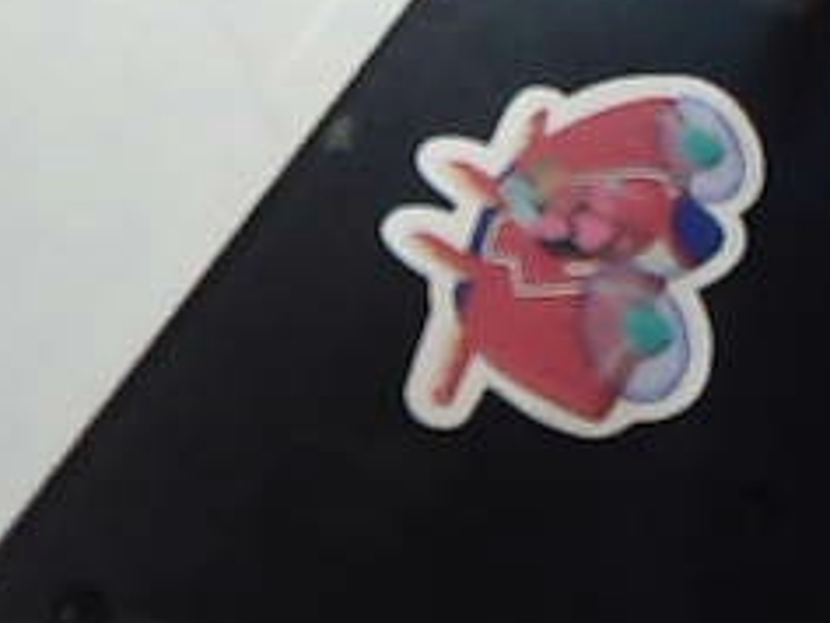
open gripper how much for the red sticker, in millimetres?
approx. 35 millimetres
Camera distance of the red sticker, in millimetres?
approx. 152 millimetres
